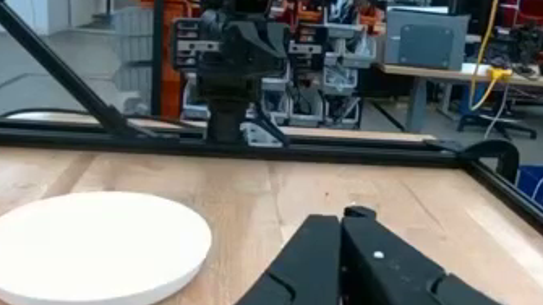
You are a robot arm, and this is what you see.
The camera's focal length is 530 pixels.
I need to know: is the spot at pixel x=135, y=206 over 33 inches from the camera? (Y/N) N
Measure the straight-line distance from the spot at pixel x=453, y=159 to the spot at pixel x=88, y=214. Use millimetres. approximately 515 millimetres
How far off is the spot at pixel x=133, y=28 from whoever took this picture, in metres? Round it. approximately 2.47 metres
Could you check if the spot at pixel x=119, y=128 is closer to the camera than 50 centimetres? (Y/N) N
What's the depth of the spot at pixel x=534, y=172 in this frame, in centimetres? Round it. approximately 267 centimetres
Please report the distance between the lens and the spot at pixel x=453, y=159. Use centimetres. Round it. approximately 77 centimetres
